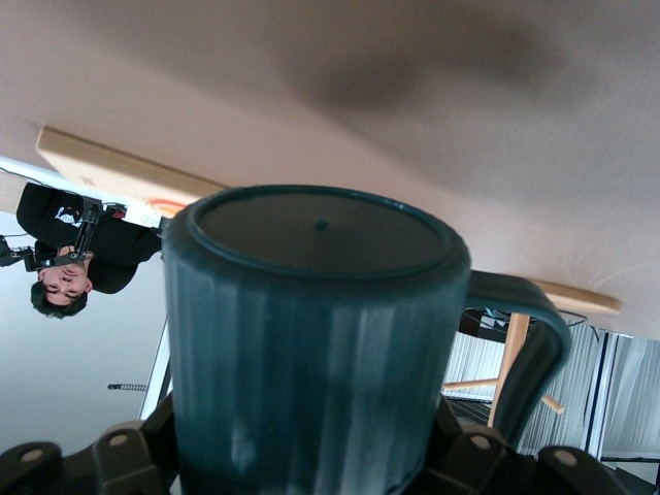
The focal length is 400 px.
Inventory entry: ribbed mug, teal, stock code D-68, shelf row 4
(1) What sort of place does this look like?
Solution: It looks like an indoor room or workspace, seen upside down, with pale walls and wooden furniture parts.
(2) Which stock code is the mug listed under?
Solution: The mug is listed under stock code D-68.
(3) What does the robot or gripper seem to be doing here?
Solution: It seems to be grasping or handling a teal mug with its black jaws.
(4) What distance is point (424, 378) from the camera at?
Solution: 0.088 metres
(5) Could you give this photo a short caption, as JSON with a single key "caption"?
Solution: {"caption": "A ribbed teal mug close to a black gripper, with an upside-down view of the room behind"}
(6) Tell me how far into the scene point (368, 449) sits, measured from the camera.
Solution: 0.088 metres
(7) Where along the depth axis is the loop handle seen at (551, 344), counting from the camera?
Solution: 0.118 metres
